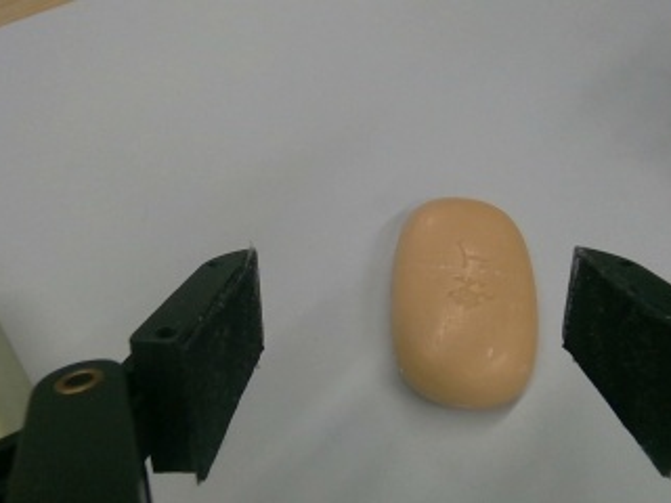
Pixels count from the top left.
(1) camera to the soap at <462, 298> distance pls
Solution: 169 mm
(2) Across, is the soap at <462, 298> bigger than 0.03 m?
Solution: Yes
